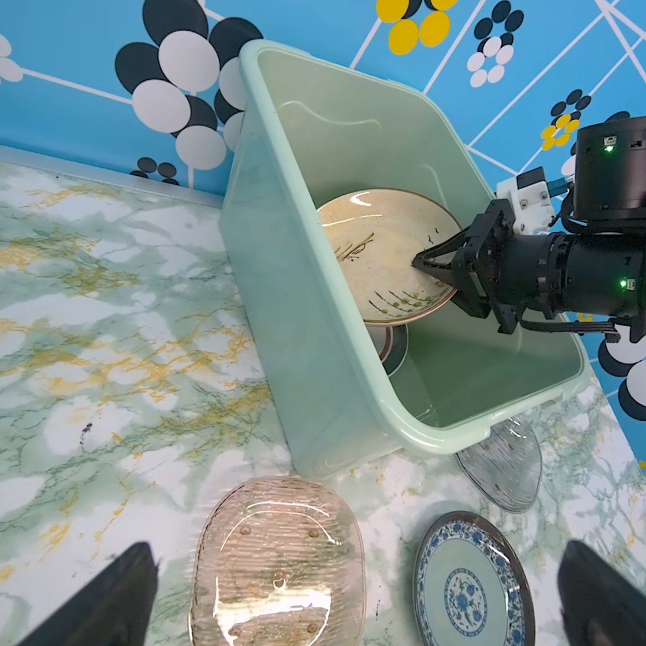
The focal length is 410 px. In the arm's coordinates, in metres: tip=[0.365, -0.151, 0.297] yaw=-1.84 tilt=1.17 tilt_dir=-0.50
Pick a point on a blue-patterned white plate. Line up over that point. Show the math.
Blue-patterned white plate: pixel (471, 591)
Where the gripper would land: (157, 629)
Offset right in the image ≈ 0.295 m
Offset up in the image ≈ 0.034 m
Image right, in the arm's axes = (cos(yaw), sin(yaw)) = (cos(-1.84), sin(-1.84)) = (-0.266, -0.964)
Image up, in the arm's axes = (-sin(yaw), cos(yaw)) = (0.964, -0.266)
Move = offset right × image right + offset up × image up = 0.295 × (-0.266, -0.964) + 0.034 × (0.964, -0.266) = (-0.046, -0.293) m
New position = tip + move = (0.365, -0.151) + (-0.046, -0.293) = (0.319, -0.444) m
Distance to move = √((-0.046)² + (-0.293)²) = 0.297 m
Lined up to begin with (within 0.02 m)? 0.297 ≥ 0.02, so no
